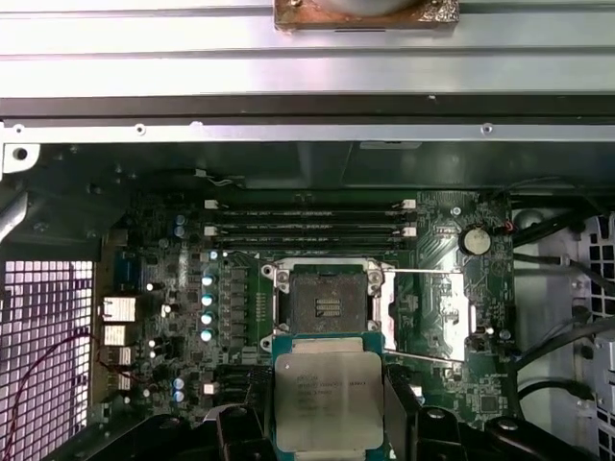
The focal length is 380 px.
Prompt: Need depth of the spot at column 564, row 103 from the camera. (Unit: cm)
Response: I'd say 14.8cm.

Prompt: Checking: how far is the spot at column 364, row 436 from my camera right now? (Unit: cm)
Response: It's 14.9cm away.

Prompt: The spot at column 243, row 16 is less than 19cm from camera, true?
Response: no

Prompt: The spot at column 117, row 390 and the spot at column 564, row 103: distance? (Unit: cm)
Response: 31.9cm or so.

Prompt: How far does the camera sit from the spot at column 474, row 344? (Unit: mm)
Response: It's 288mm away.

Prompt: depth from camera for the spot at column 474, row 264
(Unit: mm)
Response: The spot at column 474, row 264 sits about 293mm away.

